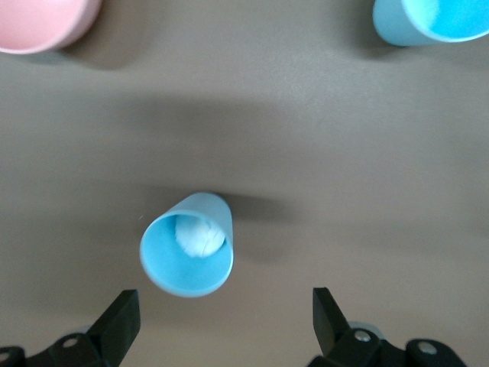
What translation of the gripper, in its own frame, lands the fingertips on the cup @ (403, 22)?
12.0 cm right, then 16.7 cm up, then 5.8 cm forward

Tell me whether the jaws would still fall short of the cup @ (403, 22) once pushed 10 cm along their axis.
no

